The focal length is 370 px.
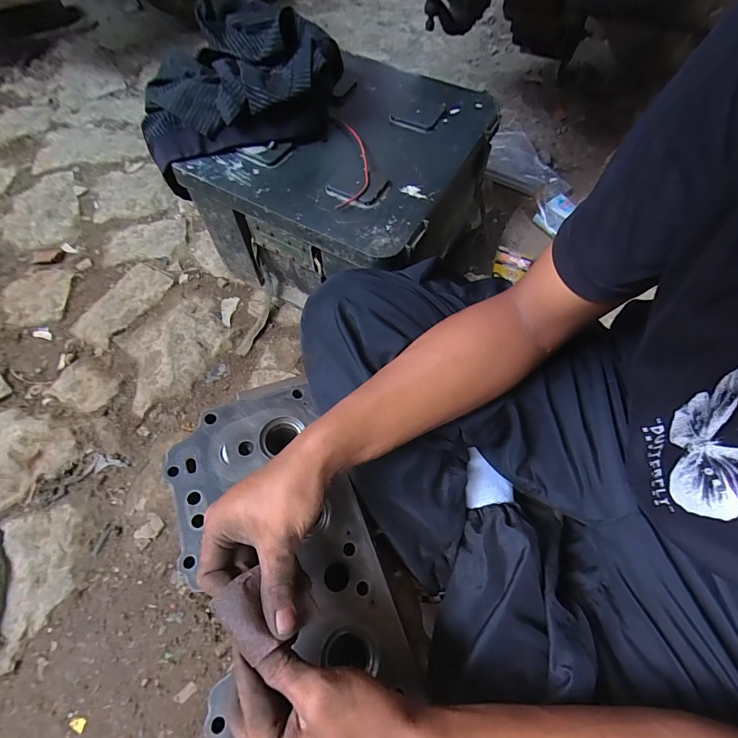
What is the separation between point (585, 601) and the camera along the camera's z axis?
36.4 centimetres

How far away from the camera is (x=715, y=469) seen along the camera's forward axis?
0.24 m

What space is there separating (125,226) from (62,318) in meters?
0.23

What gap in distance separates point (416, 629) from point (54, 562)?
46.2 centimetres

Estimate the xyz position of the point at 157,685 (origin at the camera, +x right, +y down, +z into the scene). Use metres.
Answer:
(-0.241, 0.362, 0.423)

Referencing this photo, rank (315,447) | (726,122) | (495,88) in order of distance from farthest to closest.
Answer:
(495,88), (315,447), (726,122)

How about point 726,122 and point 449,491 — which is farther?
point 449,491

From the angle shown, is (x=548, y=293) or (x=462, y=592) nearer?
(x=548, y=293)

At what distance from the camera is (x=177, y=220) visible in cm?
77.6

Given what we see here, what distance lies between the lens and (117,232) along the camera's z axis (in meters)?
0.75

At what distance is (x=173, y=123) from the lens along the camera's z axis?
0.48m

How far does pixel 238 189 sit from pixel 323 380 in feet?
0.93

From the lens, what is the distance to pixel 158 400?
0.58 metres

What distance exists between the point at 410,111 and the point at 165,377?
0.55 metres

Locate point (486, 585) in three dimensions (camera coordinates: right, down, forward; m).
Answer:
(0.111, 0.205, 0.350)

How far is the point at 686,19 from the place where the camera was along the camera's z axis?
0.57m

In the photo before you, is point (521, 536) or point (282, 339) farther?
point (282, 339)

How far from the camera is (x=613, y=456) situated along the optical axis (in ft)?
1.27

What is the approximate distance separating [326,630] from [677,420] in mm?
341

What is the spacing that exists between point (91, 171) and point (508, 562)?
1.09 meters

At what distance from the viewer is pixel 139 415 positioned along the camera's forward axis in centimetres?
57.2

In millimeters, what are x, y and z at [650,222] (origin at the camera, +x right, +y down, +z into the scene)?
(184, -96, 241)

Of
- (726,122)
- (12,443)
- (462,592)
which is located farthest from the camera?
(12,443)
